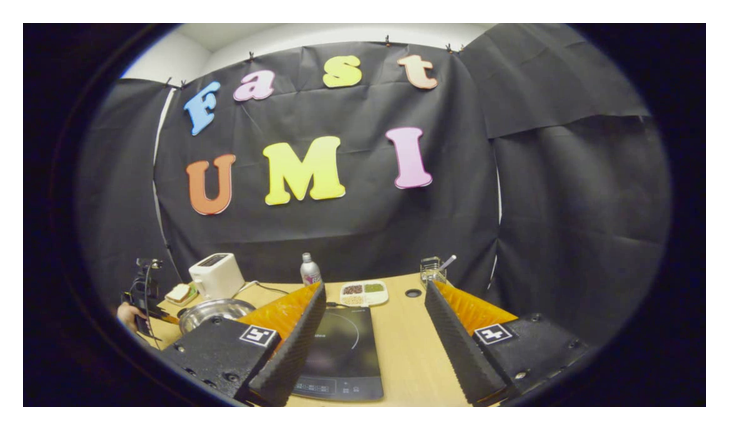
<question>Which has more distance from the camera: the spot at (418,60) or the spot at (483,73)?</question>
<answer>the spot at (418,60)</answer>
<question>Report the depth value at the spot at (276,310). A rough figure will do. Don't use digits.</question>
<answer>ten centimetres</answer>
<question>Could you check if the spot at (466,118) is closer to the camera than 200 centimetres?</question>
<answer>yep</answer>
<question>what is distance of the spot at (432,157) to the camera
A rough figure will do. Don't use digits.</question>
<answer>eighty centimetres</answer>
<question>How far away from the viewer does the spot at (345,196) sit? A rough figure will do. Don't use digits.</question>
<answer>eighty-five centimetres</answer>
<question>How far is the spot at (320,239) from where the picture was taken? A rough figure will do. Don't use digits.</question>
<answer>eighty-five centimetres</answer>
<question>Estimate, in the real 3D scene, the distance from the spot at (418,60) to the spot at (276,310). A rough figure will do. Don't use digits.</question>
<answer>one hundred thirty centimetres</answer>
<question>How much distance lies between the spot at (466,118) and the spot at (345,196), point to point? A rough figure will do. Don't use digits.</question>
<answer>seventy-three centimetres</answer>
